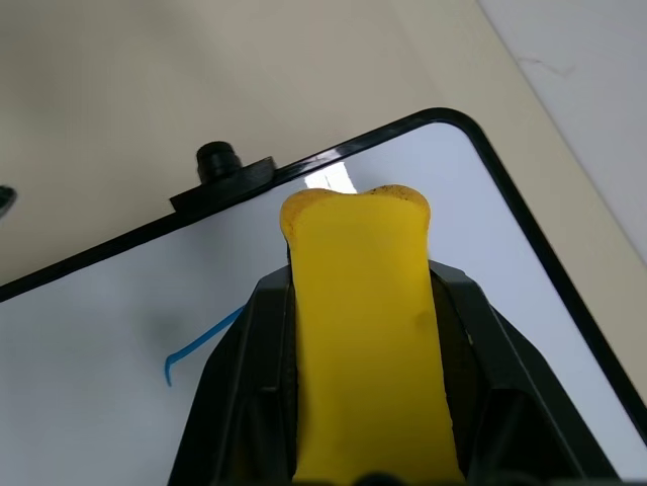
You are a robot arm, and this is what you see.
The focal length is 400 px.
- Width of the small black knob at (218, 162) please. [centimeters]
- Probably around 1.3cm.
